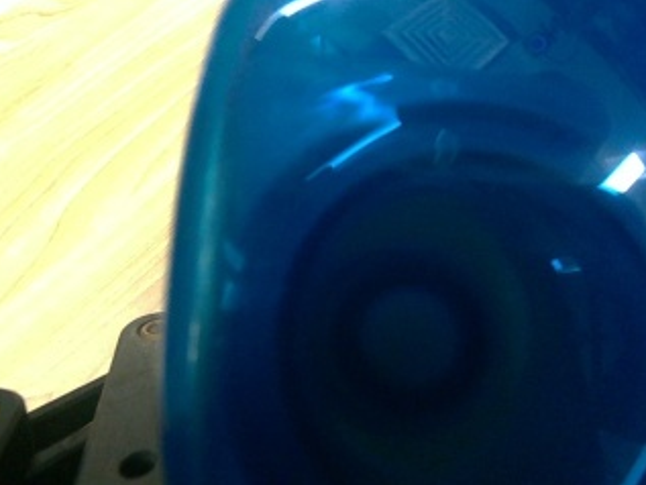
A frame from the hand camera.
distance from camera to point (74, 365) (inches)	7
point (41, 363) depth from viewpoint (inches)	7
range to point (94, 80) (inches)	9
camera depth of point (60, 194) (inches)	8
